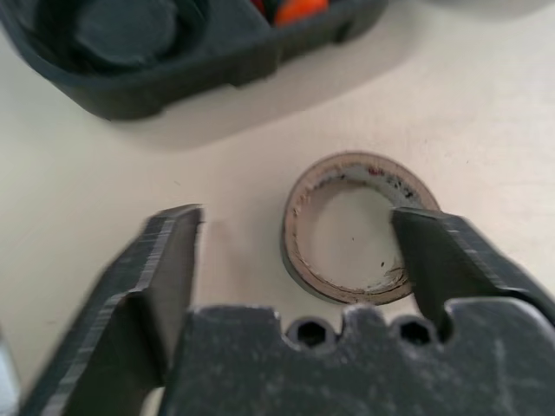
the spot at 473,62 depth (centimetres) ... 14
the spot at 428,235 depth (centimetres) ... 8
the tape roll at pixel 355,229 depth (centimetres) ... 12
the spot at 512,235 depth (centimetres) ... 12
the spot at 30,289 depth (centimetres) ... 11
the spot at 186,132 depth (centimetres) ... 13
